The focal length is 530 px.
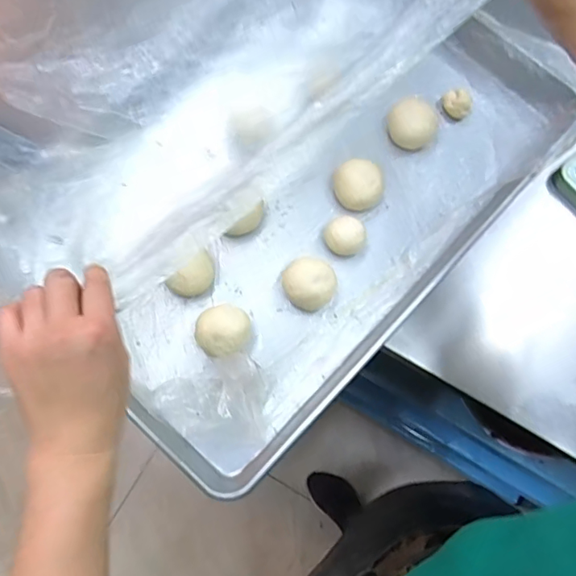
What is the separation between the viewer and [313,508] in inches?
52.52

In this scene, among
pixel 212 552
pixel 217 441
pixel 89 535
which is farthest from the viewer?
pixel 212 552

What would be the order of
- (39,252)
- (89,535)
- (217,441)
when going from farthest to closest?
1. (217,441)
2. (39,252)
3. (89,535)

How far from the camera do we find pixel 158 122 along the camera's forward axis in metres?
0.472

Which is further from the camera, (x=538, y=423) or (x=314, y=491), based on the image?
(x=314, y=491)

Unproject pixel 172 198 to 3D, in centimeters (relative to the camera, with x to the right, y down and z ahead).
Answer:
(-10.1, -7.8, 46.7)

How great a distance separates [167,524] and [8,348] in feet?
3.731

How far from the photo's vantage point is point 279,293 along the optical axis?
59.2 centimetres

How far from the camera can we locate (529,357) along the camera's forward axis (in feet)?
1.941

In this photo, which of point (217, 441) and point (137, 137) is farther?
point (217, 441)

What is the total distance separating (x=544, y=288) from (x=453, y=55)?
12.46 inches

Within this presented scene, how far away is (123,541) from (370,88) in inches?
50.43

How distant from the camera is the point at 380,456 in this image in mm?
1392

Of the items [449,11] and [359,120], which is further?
[359,120]

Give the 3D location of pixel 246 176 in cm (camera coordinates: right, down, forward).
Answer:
(-3.1, -8.5, 40.9)

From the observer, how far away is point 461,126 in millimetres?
664

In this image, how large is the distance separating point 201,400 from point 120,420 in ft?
0.654

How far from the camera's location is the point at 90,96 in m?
0.447

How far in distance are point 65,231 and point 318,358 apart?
284mm

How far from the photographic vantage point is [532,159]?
0.604 meters

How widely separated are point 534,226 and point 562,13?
0.860 ft

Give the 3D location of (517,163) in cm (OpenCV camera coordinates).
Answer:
(26.7, -14.4, 61.7)

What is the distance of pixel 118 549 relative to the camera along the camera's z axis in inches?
50.90
